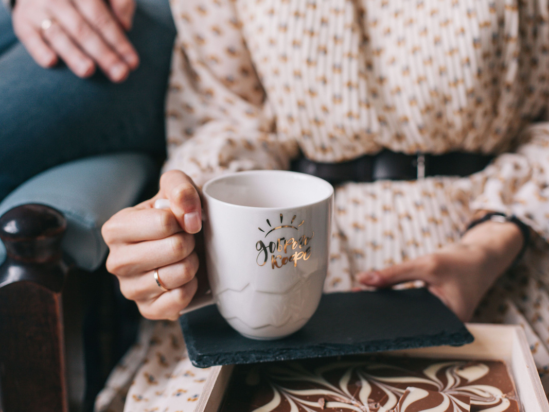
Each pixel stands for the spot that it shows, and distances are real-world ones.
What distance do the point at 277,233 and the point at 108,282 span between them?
0.56 metres

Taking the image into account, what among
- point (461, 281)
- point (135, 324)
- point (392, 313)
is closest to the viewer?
point (392, 313)

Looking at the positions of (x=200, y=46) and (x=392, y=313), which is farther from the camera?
(x=200, y=46)

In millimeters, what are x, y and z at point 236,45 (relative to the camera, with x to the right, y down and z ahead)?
(-69, -289, 775)

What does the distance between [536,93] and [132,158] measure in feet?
2.36

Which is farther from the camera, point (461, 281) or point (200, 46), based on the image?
point (200, 46)

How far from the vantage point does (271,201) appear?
0.44m

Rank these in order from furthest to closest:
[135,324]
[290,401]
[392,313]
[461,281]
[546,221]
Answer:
[135,324] → [546,221] → [461,281] → [392,313] → [290,401]

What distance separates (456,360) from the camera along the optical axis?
427 mm

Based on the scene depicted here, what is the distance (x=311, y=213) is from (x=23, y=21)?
0.61m

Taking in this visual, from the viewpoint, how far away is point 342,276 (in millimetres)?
652

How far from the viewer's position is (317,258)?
38cm

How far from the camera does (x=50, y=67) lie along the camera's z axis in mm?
657

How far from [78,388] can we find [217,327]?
0.23 meters

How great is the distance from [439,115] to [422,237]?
20 cm

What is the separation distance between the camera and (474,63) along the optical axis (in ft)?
2.21

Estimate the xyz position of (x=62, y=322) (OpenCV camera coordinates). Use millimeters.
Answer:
(-230, 126, 462)

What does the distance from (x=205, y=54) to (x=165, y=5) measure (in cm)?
14

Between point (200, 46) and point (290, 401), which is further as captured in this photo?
point (200, 46)

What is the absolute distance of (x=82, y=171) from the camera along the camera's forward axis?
0.60 meters

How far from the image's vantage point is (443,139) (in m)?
0.75

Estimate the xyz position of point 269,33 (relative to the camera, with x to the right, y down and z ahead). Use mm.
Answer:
(-8, -281, 703)

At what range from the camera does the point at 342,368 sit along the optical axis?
0.41 metres
